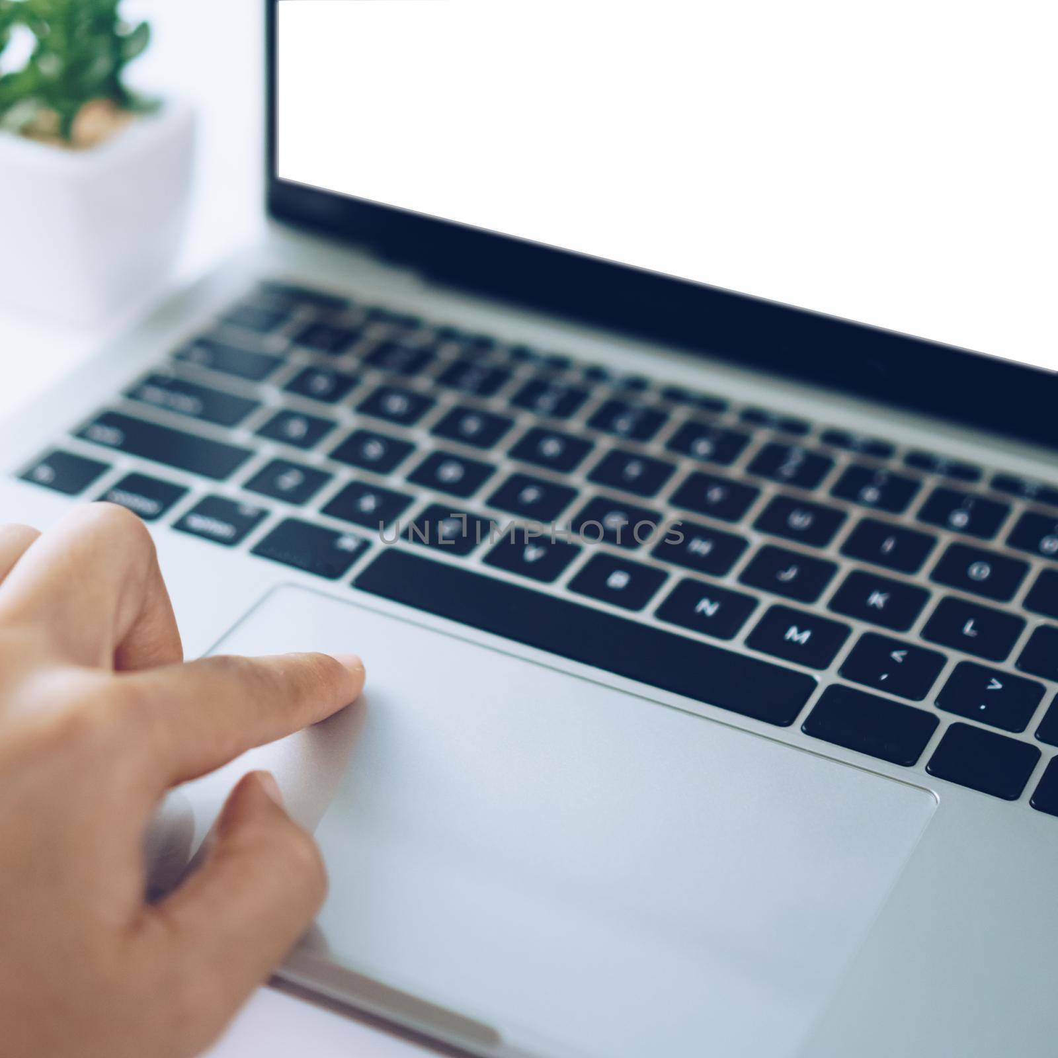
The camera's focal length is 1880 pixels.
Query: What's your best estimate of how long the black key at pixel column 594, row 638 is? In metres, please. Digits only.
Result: 0.089
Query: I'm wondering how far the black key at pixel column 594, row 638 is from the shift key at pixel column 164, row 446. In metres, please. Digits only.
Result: 0.109
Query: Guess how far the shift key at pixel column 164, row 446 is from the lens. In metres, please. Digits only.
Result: 0.410
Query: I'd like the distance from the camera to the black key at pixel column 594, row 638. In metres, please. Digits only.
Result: 0.369
